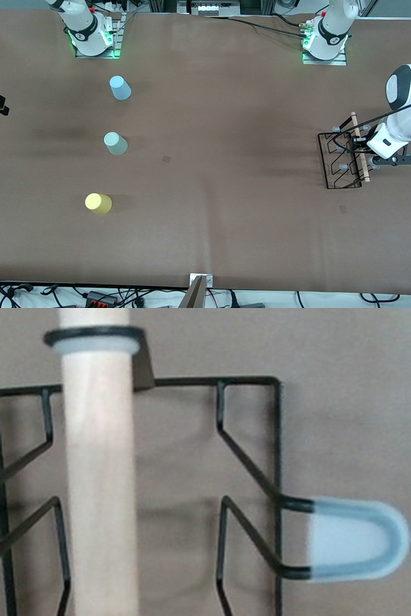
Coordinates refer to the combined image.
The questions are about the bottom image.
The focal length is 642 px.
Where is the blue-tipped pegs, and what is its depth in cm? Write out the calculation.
Pixel: (352, 537)
Edges: (308, 540), (410, 540)
Size in the image = 410 − 308 = 102 px
Real size ≈ 2.5 cm
Distance = focal length × real size / size in the image = 642 × 2.5 / 102 = 15.7 cm
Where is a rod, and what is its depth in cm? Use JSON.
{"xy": [102, 565], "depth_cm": 13.0}
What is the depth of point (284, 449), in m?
0.30
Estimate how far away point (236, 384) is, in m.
0.29
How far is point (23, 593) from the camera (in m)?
0.31
